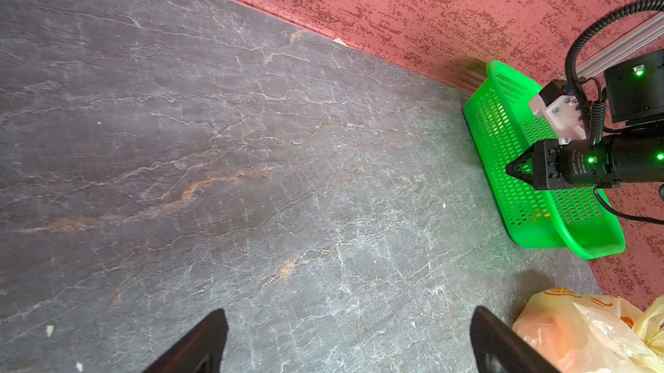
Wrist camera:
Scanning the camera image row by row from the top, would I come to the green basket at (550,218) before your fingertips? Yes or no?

Yes.

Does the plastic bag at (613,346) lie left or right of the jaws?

Right.

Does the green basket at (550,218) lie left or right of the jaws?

Right.

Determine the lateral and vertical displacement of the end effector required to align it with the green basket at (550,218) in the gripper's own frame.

Right by 0.325 metres and down by 0.138 metres.

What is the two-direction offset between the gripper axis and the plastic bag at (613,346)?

Right by 0.326 metres and down by 0.216 metres.

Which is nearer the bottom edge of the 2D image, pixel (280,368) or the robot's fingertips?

Pixel (280,368).

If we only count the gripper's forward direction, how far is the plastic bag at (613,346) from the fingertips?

~0.119 metres.

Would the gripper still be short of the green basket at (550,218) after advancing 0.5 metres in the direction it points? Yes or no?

No.

